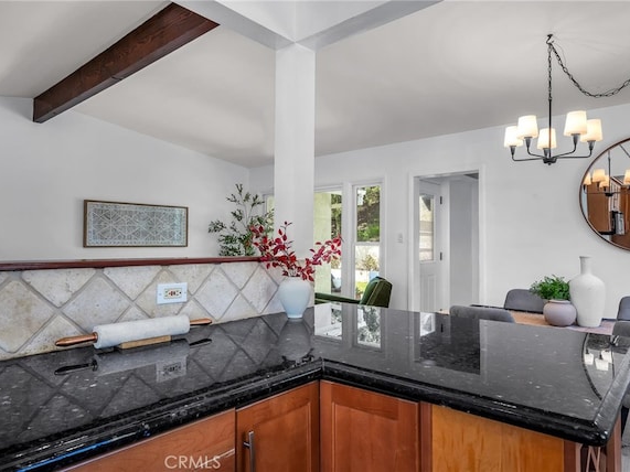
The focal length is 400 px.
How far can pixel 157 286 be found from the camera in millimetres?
1345

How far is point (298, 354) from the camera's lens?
109 cm

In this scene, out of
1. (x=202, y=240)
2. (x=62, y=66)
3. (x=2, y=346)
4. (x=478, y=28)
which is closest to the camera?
(x=2, y=346)

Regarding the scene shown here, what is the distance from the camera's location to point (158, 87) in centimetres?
381

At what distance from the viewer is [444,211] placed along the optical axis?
17.2 feet

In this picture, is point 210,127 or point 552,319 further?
point 210,127

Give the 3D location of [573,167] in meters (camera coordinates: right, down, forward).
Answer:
(2.26, -0.60, 3.54)

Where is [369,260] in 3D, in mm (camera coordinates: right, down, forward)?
(676, 311, 5046)

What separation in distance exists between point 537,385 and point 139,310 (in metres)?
1.13

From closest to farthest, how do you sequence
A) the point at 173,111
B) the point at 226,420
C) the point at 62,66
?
the point at 226,420 < the point at 62,66 < the point at 173,111

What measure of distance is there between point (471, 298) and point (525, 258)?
233 centimetres

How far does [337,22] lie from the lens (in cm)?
172

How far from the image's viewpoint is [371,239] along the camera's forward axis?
16.5 ft

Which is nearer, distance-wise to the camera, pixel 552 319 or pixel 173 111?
pixel 552 319

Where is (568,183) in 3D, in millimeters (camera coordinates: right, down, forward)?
(2230, -460, 3550)

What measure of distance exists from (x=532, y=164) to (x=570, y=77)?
101 centimetres

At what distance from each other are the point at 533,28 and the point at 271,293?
216 cm

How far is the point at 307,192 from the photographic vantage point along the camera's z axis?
1.89 metres

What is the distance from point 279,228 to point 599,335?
4.10 feet

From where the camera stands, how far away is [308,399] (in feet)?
3.26

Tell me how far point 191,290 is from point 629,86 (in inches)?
135

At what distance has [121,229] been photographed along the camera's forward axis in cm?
496
